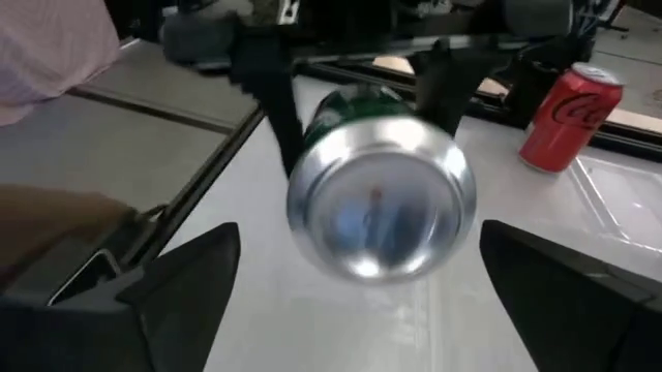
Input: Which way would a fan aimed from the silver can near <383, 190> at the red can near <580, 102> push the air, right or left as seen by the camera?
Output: right
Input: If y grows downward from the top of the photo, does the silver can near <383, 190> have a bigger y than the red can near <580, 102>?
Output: yes
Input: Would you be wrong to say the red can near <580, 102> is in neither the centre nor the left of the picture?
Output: no
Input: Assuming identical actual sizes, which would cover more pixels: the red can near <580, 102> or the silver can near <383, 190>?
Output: the silver can
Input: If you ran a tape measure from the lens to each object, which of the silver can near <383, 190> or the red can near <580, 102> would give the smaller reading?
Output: the silver can
